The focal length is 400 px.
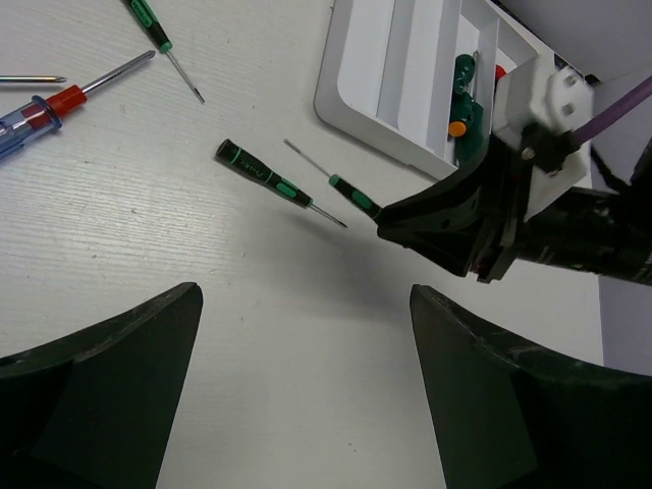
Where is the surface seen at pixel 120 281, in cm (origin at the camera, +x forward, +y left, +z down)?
(29.4, 14.6, 2.5)

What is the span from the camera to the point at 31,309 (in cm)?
26.3

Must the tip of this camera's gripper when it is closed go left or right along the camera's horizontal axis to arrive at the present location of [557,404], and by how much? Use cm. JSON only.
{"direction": "right", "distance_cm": 4.0}

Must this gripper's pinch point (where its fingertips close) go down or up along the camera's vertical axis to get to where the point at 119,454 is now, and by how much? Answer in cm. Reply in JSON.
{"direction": "down", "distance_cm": 3.2}

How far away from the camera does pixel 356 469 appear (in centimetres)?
38.4

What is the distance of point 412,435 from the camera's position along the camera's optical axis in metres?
0.427

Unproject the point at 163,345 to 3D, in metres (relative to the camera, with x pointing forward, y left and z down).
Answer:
(0.117, 0.045, 0.029)

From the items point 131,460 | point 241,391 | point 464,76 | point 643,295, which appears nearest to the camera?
point 131,460

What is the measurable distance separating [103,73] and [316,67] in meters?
0.204

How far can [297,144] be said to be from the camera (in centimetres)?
39.2

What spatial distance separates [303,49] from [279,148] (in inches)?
4.51

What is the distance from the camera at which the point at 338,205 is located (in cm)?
40.9

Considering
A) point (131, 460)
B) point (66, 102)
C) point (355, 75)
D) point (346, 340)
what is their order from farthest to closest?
point (355, 75), point (346, 340), point (66, 102), point (131, 460)

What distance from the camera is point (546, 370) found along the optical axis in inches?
2.74

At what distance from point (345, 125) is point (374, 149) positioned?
2.04 inches

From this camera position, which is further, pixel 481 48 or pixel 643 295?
pixel 643 295

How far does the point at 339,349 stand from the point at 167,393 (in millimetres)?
283

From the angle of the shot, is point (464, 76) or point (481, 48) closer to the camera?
point (464, 76)

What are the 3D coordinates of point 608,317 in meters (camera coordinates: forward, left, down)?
(0.707, -0.519, 0.123)

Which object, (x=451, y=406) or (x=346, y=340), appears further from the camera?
(x=346, y=340)

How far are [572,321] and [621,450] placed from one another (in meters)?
0.694

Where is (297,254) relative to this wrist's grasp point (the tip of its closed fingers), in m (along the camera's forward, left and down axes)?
(0.228, 0.014, -0.011)

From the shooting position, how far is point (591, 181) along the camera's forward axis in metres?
0.744

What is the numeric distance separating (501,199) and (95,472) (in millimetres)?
232

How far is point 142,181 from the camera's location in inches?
12.19

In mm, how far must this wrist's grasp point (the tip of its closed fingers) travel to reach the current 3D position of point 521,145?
140

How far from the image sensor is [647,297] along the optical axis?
2.263 ft
